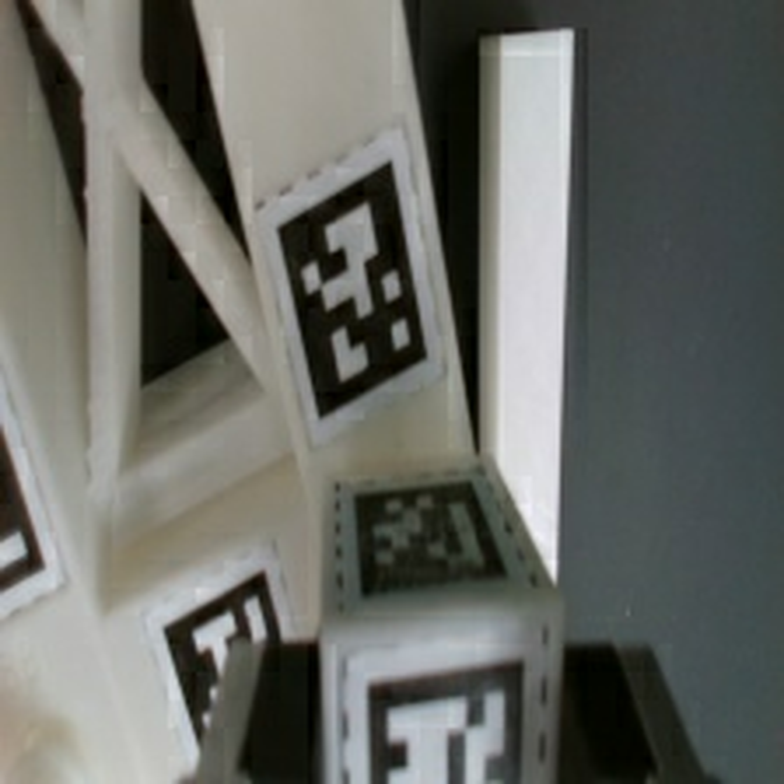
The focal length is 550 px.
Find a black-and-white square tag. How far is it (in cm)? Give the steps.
Pixel: (344, 246)
Edge pixels: (281, 304), (425, 271)
Span in pixels = √((425 − 281)² + (304 − 271)²) = 148 px
Real span ≈ 2.5 cm
Distance = focal length × real span / span in pixels = 550 × 2.5 / 148 = 9.3 cm
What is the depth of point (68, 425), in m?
0.10
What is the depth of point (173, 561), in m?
0.10
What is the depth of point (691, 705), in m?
0.24
